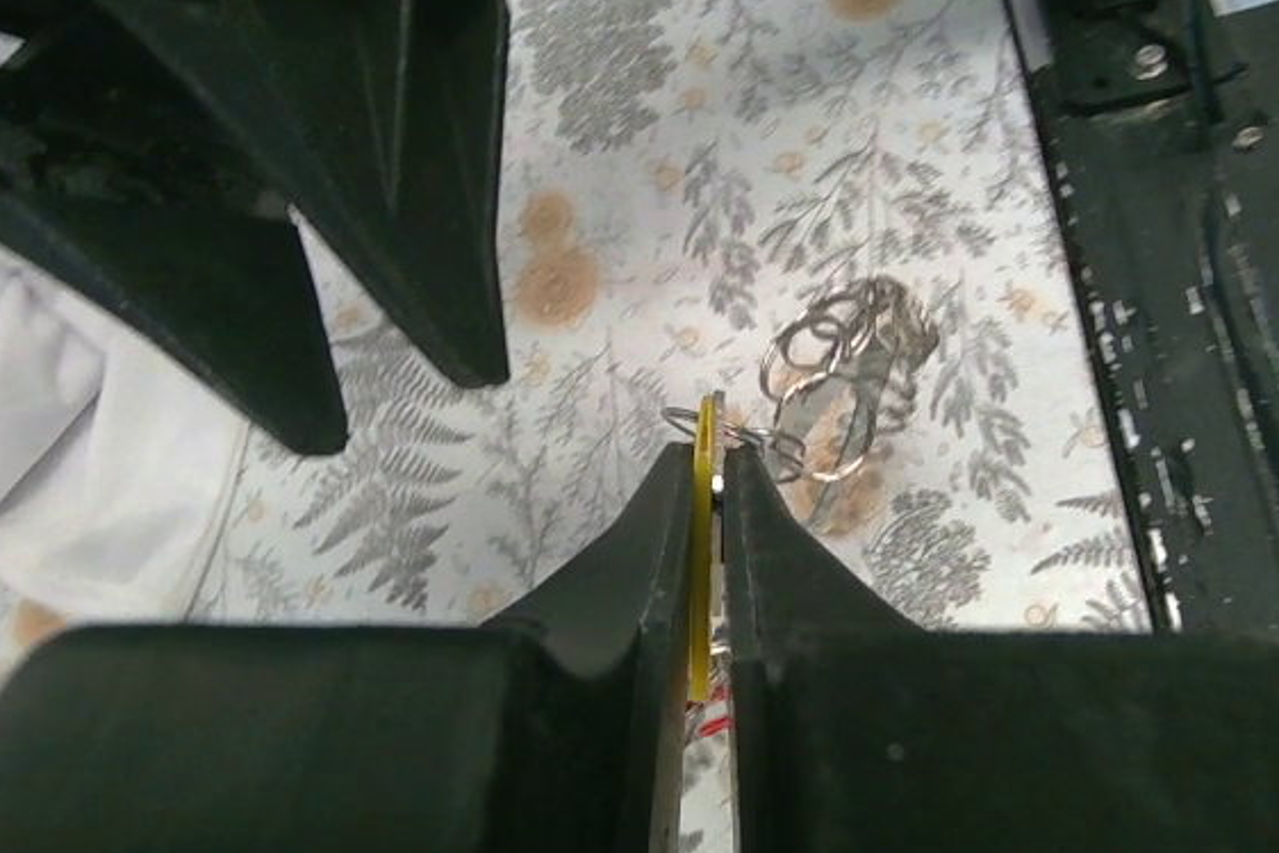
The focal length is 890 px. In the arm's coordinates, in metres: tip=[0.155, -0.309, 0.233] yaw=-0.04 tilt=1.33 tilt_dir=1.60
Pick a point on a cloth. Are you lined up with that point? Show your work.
Cloth: pixel (117, 451)
Spot straight below the gripper: (865, 634)
Gap right in the image ≈ -0.374 m
Gap up in the image ≈ 0.098 m
Image right, in the arm's axes = (cos(yaw), sin(yaw)) = (cos(-0.04), sin(-0.04)) = (0.999, -0.040)
Image up, in the arm's axes = (-sin(yaw), cos(yaw)) = (0.040, 0.999)
Move = gap right × image right + gap up × image up = -0.374 × (0.999, -0.040) + 0.098 × (0.040, 0.999) = (-0.370, 0.113) m
Goal = tip + move = (0.155, -0.309) + (-0.370, 0.113) = (-0.215, -0.196) m
Length of the move = √((-0.370)² + 0.113²) = 0.387 m
Lined up (within 0.02 m)? 0.387 ≥ 0.02, so no
